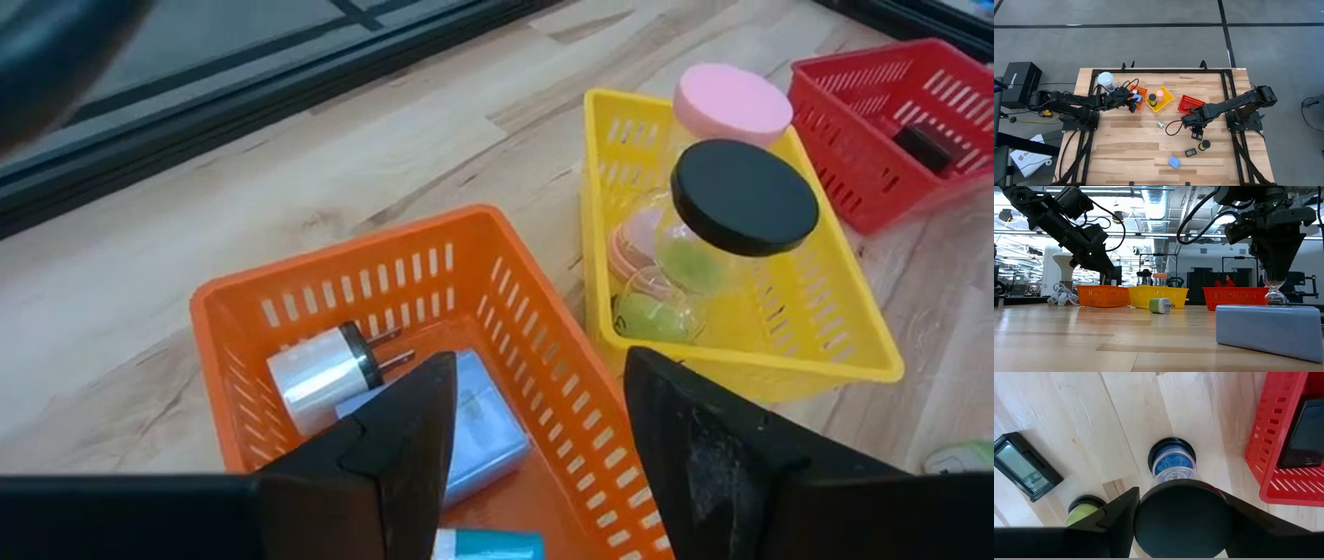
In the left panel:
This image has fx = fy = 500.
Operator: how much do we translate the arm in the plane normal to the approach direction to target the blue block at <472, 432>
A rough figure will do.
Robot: Left: 1 in, then down: 2 in.
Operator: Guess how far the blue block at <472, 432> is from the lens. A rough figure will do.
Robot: 7 in.
